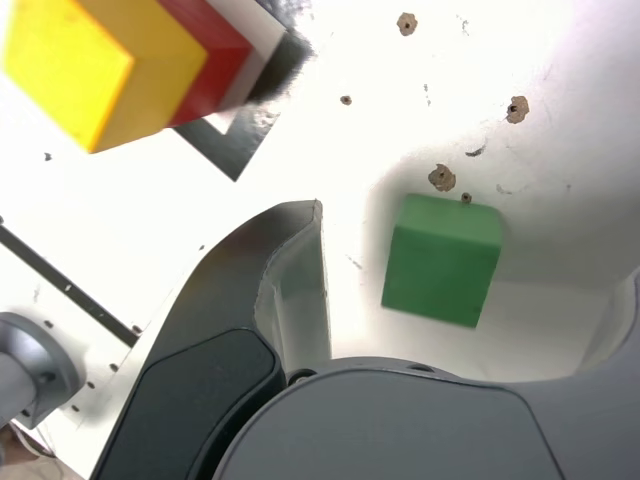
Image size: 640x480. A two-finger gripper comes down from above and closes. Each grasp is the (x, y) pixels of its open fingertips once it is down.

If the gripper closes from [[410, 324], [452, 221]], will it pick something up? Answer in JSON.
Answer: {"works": false, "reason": "finger_hits_object"}

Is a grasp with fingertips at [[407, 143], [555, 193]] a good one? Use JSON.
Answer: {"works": false, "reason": "slips"}

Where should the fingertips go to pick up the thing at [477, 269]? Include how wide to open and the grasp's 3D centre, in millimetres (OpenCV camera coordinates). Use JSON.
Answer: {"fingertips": [[374, 234], [512, 259]], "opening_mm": 62, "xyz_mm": [57, 3, 180]}

